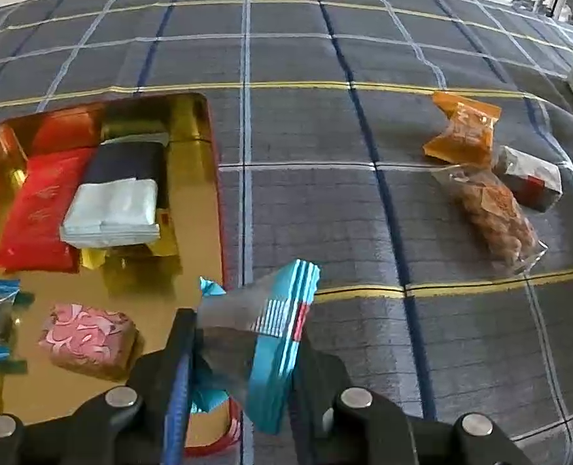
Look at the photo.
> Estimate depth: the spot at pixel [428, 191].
Estimated at 29.8 centimetres.
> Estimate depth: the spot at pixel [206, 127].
Estimated at 29.5 centimetres.
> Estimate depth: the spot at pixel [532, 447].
Estimated at 18.7 centimetres.
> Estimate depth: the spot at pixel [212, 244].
Estimated at 26.0 centimetres.
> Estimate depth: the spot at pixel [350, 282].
Estimated at 24.8 centimetres.
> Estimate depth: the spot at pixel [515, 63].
Estimated at 45.3 centimetres.
